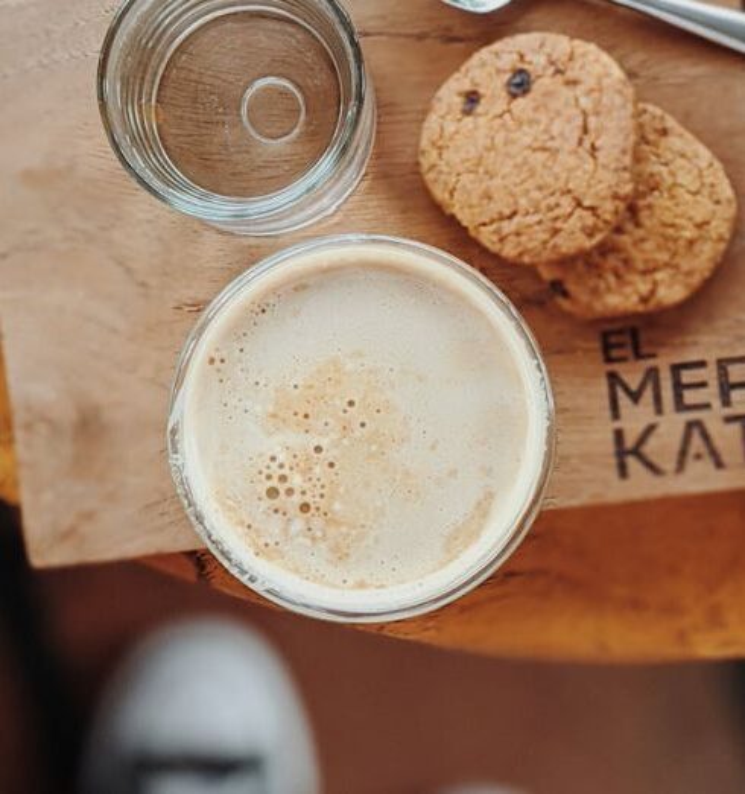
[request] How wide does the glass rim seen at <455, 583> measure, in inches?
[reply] 3.5 inches.
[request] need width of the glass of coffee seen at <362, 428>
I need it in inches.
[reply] 3.5 inches.
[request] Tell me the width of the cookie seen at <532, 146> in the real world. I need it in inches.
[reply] 2.1 inches.
